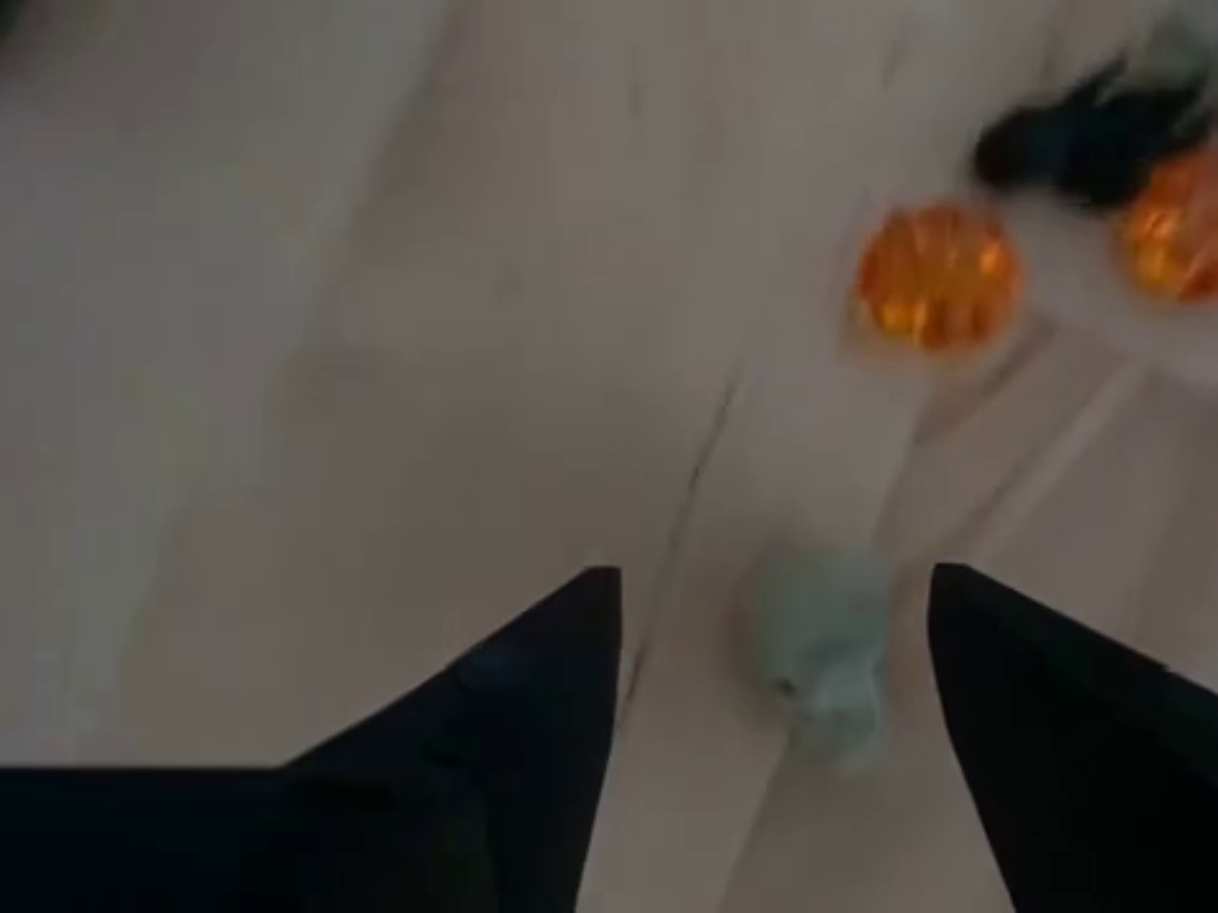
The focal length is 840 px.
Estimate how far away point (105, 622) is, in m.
0.116
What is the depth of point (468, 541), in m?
0.122
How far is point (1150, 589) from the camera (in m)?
0.134
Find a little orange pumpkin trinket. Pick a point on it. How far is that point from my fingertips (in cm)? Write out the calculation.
Where the fingertips would meet: pixel (766, 602), depth: about 10.9 cm
Little orange pumpkin trinket: pixel (935, 287), depth: about 12.2 cm
Ahead = object depth - fingertip depth = 12.2 - 10.9 = 1.3 cm
Right of the fingertips: about 2.6 cm
Down from the fingertips: about -4.4 cm
Straight-line distance = sqrt(ahead^2 + right^2 + down^2) = sqrt(1.3^2 + 2.6^2 + (-4.4)^2) = 5.3 cm
